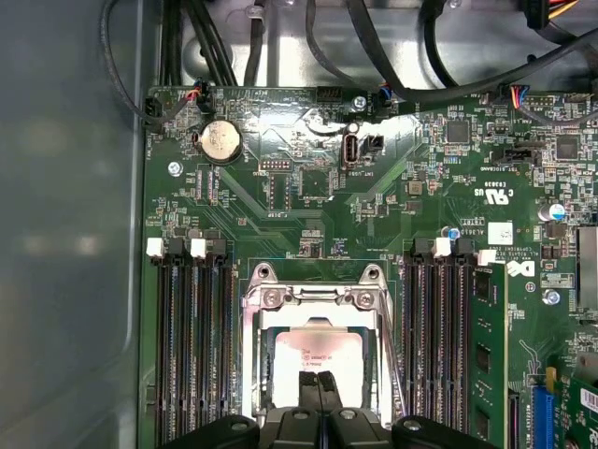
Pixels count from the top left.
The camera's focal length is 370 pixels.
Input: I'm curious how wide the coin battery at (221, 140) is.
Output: The coin battery at (221, 140) is approximately 2.0 cm in width.
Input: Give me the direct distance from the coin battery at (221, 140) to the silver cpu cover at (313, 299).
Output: The straight-line distance between the coin battery at (221, 140) and the silver cpu cover at (313, 299) is 9.1 cm.
